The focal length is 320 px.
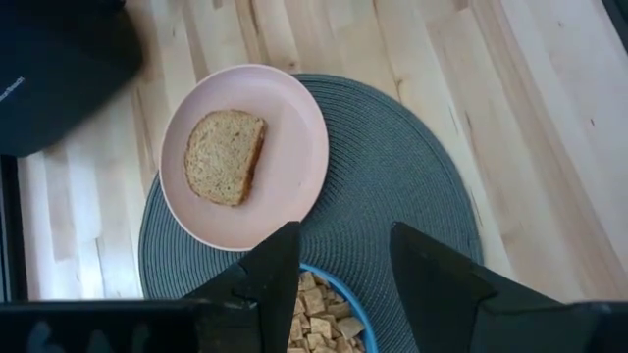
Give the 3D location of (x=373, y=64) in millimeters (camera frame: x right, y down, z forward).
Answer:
(59, -120, 329)

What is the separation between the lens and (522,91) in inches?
11.28

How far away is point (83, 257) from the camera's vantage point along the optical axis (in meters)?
0.407

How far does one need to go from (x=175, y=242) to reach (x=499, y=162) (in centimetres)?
35.2

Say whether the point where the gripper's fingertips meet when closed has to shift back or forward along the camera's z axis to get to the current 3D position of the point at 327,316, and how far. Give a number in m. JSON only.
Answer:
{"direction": "forward", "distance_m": 0.168}

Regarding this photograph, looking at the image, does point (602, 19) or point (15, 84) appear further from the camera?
point (15, 84)

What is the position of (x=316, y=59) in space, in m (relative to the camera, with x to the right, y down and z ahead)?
(0.000, -0.132, 0.347)

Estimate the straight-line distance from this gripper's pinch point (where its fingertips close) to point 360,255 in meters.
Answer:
0.210

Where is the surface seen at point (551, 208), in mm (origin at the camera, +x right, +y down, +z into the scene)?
(202, 25, 270)

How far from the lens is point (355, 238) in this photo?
1.027 ft

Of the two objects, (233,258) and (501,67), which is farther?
(233,258)

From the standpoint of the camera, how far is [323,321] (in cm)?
27.5

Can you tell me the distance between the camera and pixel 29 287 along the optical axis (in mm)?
426

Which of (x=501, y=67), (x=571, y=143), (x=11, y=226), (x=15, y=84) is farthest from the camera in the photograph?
(x=11, y=226)

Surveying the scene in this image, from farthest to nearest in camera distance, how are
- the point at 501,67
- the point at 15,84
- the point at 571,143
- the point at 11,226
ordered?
the point at 11,226, the point at 15,84, the point at 501,67, the point at 571,143

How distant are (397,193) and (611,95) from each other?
19.6 centimetres

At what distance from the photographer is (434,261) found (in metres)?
0.075

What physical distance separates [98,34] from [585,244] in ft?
1.695

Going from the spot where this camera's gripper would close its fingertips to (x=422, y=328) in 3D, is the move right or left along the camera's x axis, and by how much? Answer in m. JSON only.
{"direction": "right", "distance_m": 0.017}

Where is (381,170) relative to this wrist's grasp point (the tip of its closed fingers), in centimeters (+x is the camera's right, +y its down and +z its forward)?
(5.3, -2.9, 20.4)

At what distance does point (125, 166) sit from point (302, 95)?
0.831 ft

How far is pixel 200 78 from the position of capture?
15.19 inches

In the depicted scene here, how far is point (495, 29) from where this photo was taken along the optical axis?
0.981 ft

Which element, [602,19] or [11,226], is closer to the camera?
[602,19]

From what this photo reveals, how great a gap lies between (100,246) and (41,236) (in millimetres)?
106

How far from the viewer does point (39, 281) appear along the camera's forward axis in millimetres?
423

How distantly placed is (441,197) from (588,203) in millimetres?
116
